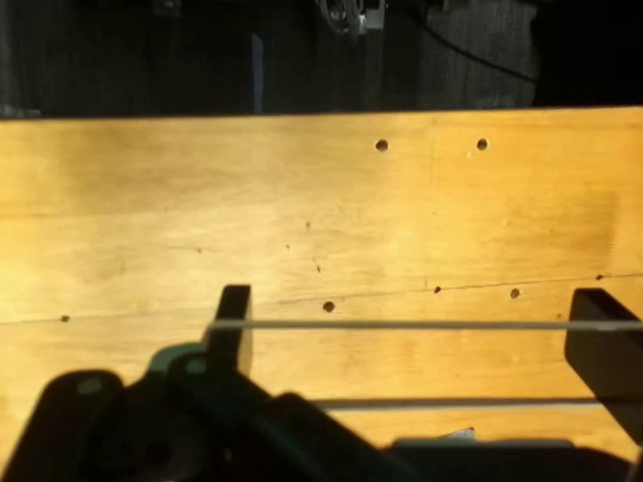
the thin pale elastic seen at (411, 324) depth: 19 in
depth reading for the point at (337, 227): 18 in
greater camera distance (the point at (312, 425), the point at (516, 265)): the point at (516, 265)
estimated 3D distance, the point at (194, 436) to the thin pale elastic seen at (411, 324): 15 in
sensor-to-point at (21, 6) distance: 42 in
